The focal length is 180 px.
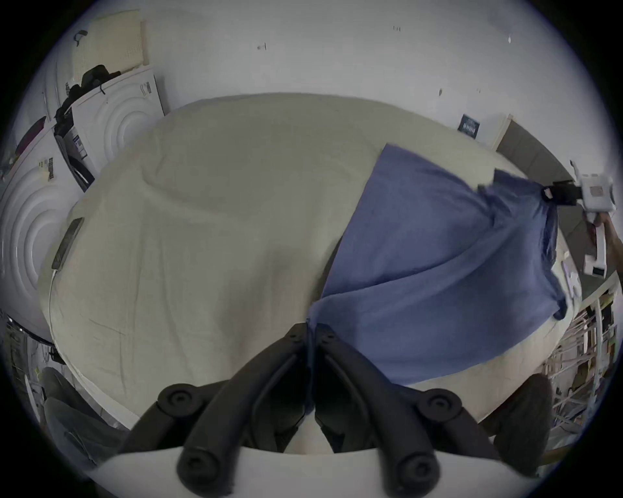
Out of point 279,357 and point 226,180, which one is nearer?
point 279,357

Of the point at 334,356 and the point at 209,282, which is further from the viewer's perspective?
the point at 209,282

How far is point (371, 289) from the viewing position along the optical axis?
163 millimetres

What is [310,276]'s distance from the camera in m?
0.176

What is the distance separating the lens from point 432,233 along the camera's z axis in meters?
0.211

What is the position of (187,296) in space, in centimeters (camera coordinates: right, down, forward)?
(-12.4, 4.7, 15.3)

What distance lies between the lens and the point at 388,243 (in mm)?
198

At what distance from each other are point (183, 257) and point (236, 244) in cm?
6.6

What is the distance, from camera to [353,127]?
15.38 inches

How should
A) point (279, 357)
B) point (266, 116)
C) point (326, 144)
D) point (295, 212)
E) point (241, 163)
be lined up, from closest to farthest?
point (279, 357), point (295, 212), point (241, 163), point (326, 144), point (266, 116)

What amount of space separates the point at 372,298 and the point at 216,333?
0.145 m

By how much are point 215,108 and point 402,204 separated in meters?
0.756

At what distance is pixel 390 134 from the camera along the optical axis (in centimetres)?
39.6

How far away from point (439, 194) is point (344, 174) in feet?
0.536

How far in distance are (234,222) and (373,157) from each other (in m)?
0.271

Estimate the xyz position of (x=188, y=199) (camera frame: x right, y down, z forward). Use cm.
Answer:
(-17.7, -7.3, 22.0)

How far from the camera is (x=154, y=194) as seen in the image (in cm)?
22.5

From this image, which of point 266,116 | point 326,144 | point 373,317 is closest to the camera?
point 373,317

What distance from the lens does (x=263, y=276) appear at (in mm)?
172

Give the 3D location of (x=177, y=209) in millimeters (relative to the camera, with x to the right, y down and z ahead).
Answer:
(-187, -56, 209)

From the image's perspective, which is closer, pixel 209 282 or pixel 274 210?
pixel 209 282

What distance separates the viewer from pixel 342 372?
0.211 feet

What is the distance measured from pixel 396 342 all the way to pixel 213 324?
0.552 feet
